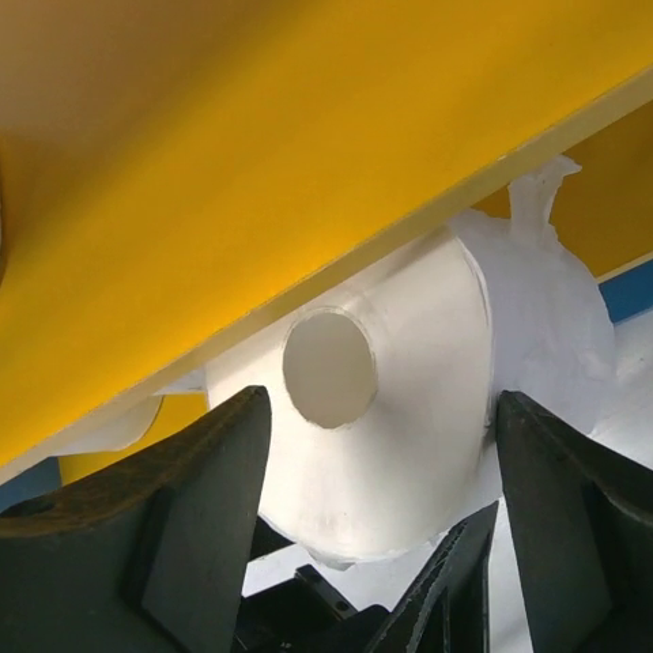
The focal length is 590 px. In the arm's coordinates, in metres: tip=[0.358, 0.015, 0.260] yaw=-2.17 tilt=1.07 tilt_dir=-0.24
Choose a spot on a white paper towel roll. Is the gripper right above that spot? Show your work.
White paper towel roll: at (467, 320)
Where the gripper would land: (394, 397)
Gap right in the image ≈ 0.021 m
Gap up in the image ≈ 0.018 m
Image right, in the arm's axes = (cos(yaw), sin(yaw)) = (cos(-2.17), sin(-2.17)) = (-0.564, -0.826)
Image up, in the arm's axes = (-sin(yaw), cos(yaw)) = (0.826, -0.564)
Move = gap right × image right + gap up × image up = 0.021 × (-0.564, -0.826) + 0.018 × (0.826, -0.564) = (0.003, -0.027) m
Goal = tip + move = (0.358, 0.015) + (0.003, -0.027) = (0.361, -0.012) m
Distance to move = √(0.003² + (-0.027)²) = 0.027 m
Lined up (within 0.02 m)? 0.027 ≥ 0.02, so no
